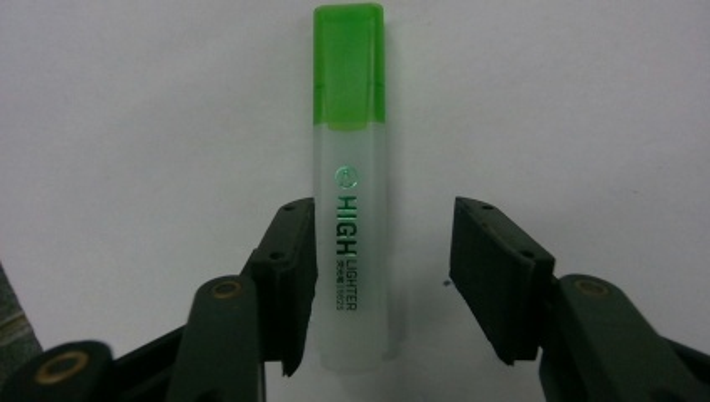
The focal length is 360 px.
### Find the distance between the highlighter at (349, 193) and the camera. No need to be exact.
around 12 cm

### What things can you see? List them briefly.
A highlighter, a white surface, your gripper fingers.

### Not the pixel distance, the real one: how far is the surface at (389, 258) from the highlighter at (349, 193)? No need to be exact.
around 3 cm

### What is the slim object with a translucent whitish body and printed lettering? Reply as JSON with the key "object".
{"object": "highlighter"}

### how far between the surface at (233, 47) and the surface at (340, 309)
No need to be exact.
around 11 cm

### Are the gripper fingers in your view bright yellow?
No, they're black.

